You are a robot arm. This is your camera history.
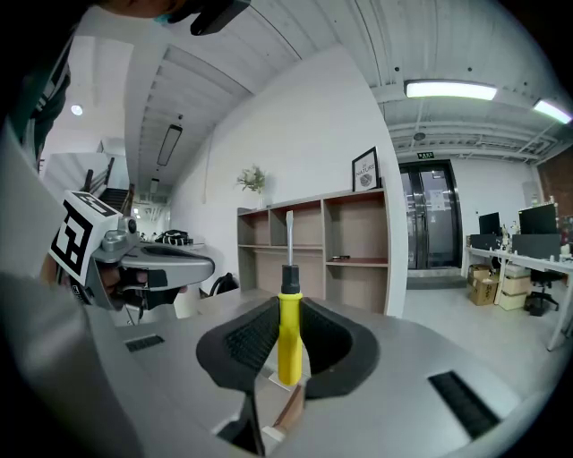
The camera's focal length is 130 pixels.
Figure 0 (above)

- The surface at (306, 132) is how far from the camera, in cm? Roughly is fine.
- 80cm
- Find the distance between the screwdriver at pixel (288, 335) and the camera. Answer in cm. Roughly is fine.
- 10cm
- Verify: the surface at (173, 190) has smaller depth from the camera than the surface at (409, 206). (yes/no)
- no
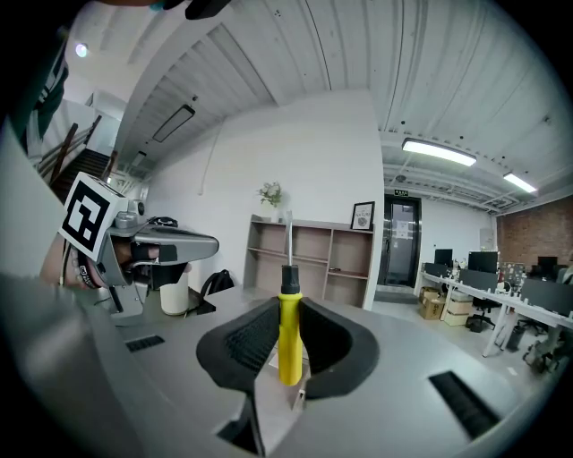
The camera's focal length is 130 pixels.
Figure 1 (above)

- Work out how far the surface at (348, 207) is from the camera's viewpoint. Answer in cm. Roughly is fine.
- 96cm
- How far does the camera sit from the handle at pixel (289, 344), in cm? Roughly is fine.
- 10cm
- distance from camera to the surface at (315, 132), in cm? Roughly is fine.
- 113cm
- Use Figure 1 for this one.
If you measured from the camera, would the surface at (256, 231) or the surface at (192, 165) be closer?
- the surface at (256, 231)
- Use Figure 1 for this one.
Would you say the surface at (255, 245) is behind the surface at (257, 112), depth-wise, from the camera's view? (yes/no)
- no
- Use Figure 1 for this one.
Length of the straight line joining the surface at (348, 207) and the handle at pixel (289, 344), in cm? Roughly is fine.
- 101cm
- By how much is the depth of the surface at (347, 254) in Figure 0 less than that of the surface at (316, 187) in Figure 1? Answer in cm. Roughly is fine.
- 42cm
